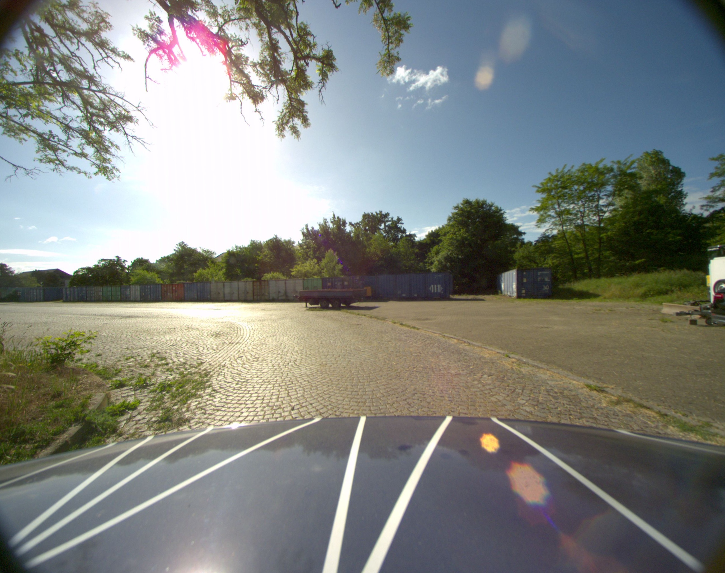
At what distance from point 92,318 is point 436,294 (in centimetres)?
2608

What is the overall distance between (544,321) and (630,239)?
91.9 ft

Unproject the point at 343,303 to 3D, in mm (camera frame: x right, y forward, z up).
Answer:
(-1563, 18942, -1084)

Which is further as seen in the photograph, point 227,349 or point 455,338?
point 455,338

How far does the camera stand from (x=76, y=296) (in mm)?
45983

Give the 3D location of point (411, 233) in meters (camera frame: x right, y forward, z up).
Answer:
(14.30, 76.89, 16.94)

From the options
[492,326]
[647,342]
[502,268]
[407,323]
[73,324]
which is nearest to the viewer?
[647,342]

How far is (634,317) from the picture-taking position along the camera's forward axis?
416 inches

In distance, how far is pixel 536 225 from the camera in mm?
34344

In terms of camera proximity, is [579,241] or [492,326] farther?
[579,241]

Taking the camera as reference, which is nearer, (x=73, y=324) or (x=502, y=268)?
(x=73, y=324)

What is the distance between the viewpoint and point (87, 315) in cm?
1909

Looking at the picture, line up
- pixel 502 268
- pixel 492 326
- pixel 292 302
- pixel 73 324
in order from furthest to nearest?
pixel 502 268, pixel 292 302, pixel 73 324, pixel 492 326

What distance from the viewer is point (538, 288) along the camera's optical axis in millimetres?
21016

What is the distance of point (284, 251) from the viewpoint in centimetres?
5079

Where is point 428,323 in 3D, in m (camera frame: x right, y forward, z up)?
(3.03, 11.86, -1.56)

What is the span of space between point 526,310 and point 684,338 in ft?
26.5

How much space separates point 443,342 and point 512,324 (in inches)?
177

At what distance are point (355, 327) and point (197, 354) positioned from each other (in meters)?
5.36

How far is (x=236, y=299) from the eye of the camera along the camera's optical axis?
32.6m

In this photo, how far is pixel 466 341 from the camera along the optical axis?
7476mm

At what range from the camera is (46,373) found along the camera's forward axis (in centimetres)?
415

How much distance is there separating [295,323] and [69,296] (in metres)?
61.8
